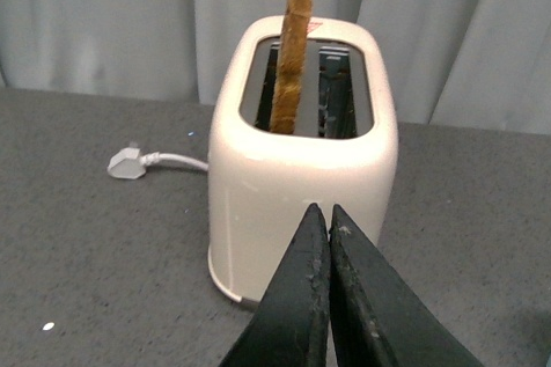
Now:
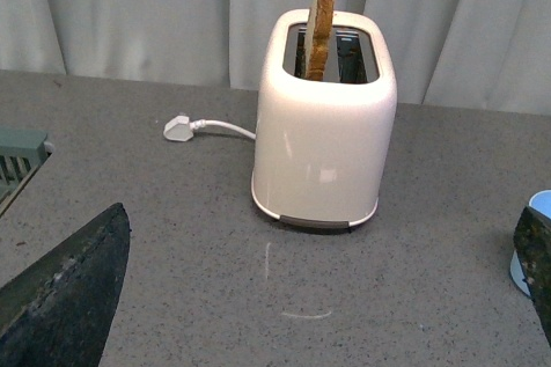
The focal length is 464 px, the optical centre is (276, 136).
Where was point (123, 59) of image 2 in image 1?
[71, 68]
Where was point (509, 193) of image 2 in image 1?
[539, 252]
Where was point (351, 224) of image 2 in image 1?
hidden
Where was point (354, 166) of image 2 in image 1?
hidden
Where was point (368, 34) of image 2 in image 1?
[362, 52]
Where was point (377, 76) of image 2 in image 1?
[371, 124]
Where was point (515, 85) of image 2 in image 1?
[542, 103]
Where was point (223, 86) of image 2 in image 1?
[192, 101]
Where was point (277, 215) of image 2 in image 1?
[238, 297]
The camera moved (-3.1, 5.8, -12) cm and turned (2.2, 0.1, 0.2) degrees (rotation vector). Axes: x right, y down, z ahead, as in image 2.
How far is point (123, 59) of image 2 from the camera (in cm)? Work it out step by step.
Match in image 1: (71, 68)
Lens distortion: small
Corrected for the turn = (71, 68) rotated by (-2.2, -0.1, -0.2) degrees = (71, 87)
Parallax in x = 71 − 123 = -52 px
Pixels from centre = 71 − 276 = -205 px
Depth = (focal length × move right − pixels from centre × move ahead) / parallax = (464 × (-3.1) − (-205) × (-12)) / (-52) = (-1438.4 − 2460) / (-52) = -3898.4 / (-52) = 75.0 cm
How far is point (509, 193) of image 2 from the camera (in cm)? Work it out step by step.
Match in image 1: (539, 252)
Lens distortion: small
Corrected for the turn = (539, 252) rotated by (-2.2, -0.1, -0.2) degrees = (541, 270)
Parallax in y = 270 − 193 = 77 px
Pixels from centre = 270 − 136 = 134 px
Depth = (focal length × move down − pixels from centre × move ahead) / parallax = (464 × 5.8 − 134 × (-12)) / 77 = (2691.2 − (-1608)) / 77 = 4299.2 / 77 = 55.8 cm
